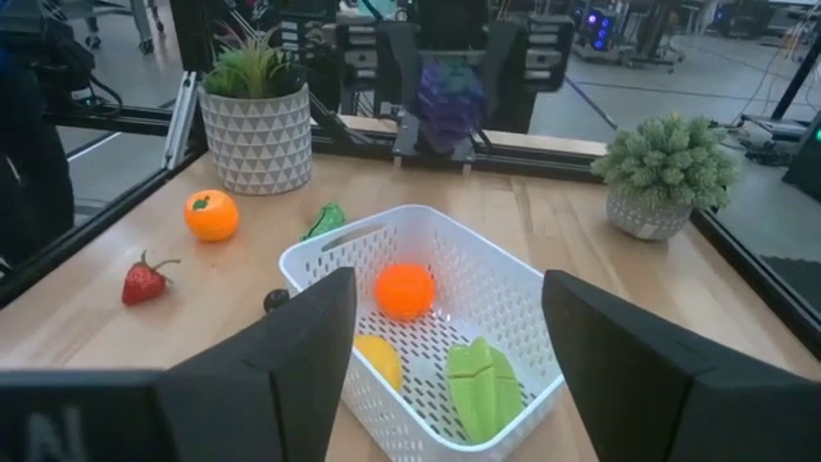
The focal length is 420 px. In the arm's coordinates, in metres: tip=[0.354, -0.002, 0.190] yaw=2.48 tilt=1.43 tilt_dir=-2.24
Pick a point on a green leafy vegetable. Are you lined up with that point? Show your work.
Green leafy vegetable: pixel (484, 380)
Going straight down, the gripper lands: below the picture
Offset right in the picture ~ 0.052 m
Offset up in the picture ~ 0.109 m
Picture right, in the arm's axes = (cos(yaw), sin(yaw)) = (cos(2.48), sin(2.48)) = (-0.789, 0.614)
Picture up, in the arm's axes = (-sin(yaw), cos(yaw)) = (-0.614, -0.789)
Move = offset right * picture right + offset up * picture up = 0.052 * (-0.789, 0.614) + 0.109 * (-0.614, -0.789) = (-0.108, -0.054) m
Goal = tip + move = (0.354, -0.002) + (-0.108, -0.054) = (0.246, -0.056) m
Distance to move = sqrt((-0.108)**2 + (-0.054)**2) = 0.121 m
Lined up (within 0.02 m)? 0.121 >= 0.02, so no
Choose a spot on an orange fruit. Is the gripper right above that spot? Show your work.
Orange fruit: pixel (407, 291)
Going straight down, the gripper lands: below the picture
Offset right in the picture ~ 0.000 m
Offset up in the picture ~ 0.200 m
Picture right, in the arm's axes = (cos(yaw), sin(yaw)) = (cos(2.48), sin(2.48)) = (-0.789, 0.614)
Picture up, in the arm's axes = (-sin(yaw), cos(yaw)) = (-0.614, -0.789)
Move = offset right * picture right + offset up * picture up = 0.000 * (-0.789, 0.614) + 0.200 * (-0.614, -0.789) = (-0.123, -0.158) m
Goal = tip + move = (0.354, -0.002) + (-0.123, -0.158) = (0.231, -0.160) m
Distance to move = sqrt((-0.123)**2 + (-0.158)**2) = 0.200 m
Lined up (within 0.02 m)? 0.200 >= 0.02, so no
